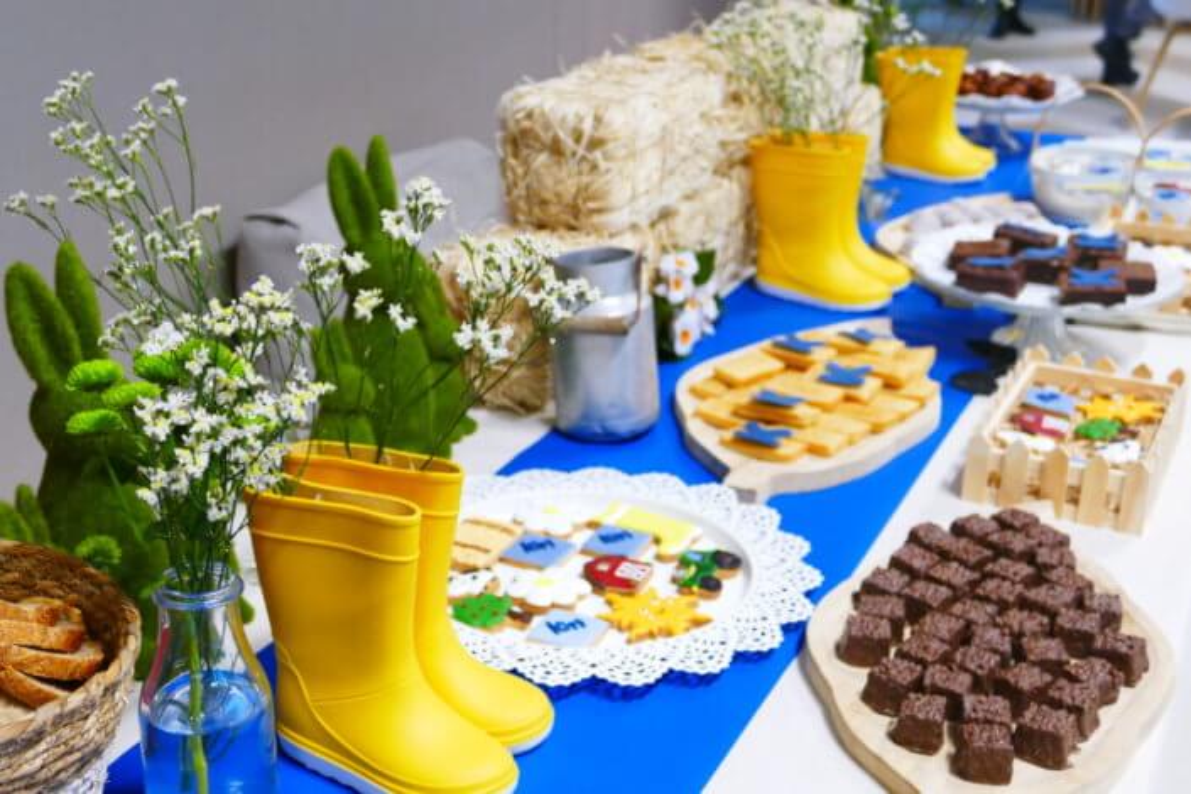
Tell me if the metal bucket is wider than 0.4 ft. no
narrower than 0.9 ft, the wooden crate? yes
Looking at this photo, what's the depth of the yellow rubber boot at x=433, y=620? 5.0 ft
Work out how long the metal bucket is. 0.6 ft
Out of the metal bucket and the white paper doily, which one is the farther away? the metal bucket
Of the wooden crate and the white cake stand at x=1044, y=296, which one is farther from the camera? the white cake stand
